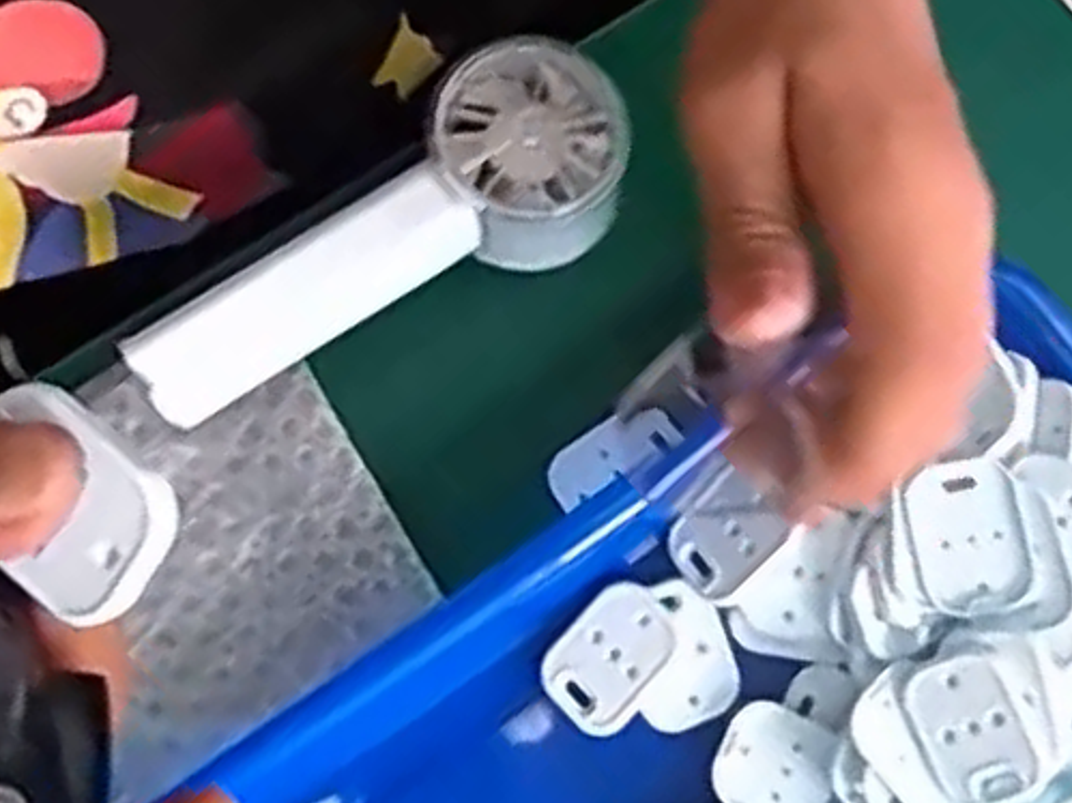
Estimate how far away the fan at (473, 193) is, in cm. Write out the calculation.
Opposite edges: (182, 431), (607, 78)
Physical span ~ 16.0 cm
Apparent span = sqrt((607 - 182)**2 + (431 - 78)**2) = 552 px
Focal length ~ 1340 px
Distance from the camera = focal length * physical span / apparent span = 1340 * 16.0 / 552 = 38.8 cm
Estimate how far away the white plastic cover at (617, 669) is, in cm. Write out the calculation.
Opposite edges: (662, 600), (562, 713)
Physical span ~ 4.3 cm
Apparent span = sqrt((662 - 562)**2 + (713 - 600)**2) = 151 px
Distance from the camera = focal length * physical span / apparent span = 1340 * 4.3 / 151 = 38.2 cm
